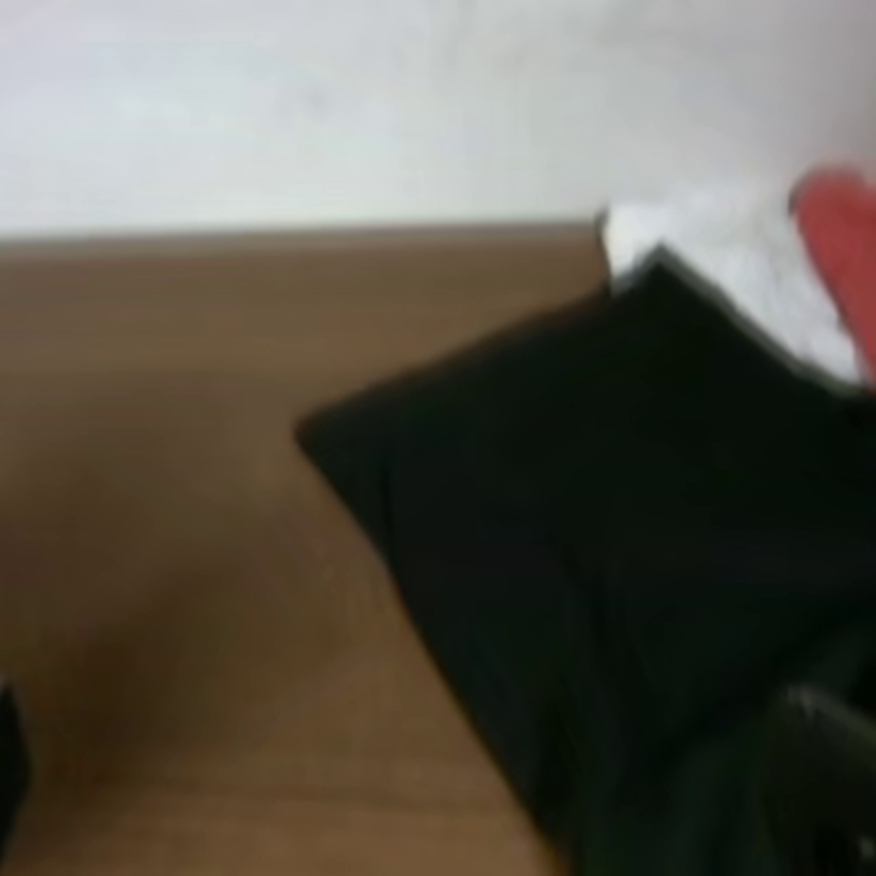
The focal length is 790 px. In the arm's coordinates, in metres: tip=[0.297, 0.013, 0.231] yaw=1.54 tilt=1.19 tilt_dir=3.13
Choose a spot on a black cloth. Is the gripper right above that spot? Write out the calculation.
Black cloth: at (682, 531)
Going straight down, the gripper lands: below the picture
Offset right in the picture ≈ 0.131 m
Offset up in the picture ≈ 0.196 m
Picture right, in the arm's axes = (cos(yaw), sin(yaw)) = (cos(1.54), sin(1.54)) = (0.031, 1.000)
Picture up, in the arm's axes = (-sin(yaw), cos(yaw)) = (-1.000, 0.031)
Move = offset right × picture right + offset up × picture up = 0.131 × (0.031, 1.000) + 0.196 × (-1.000, 0.031) = (-0.192, 0.137) m
Goal = tip + move = (0.297, 0.013) + (-0.192, 0.137) = (0.105, 0.150) m
Distance to move = √((-0.192)² + 0.137²) = 0.236 m
Lined up (within 0.02 m)? 0.236 ≥ 0.02, so no
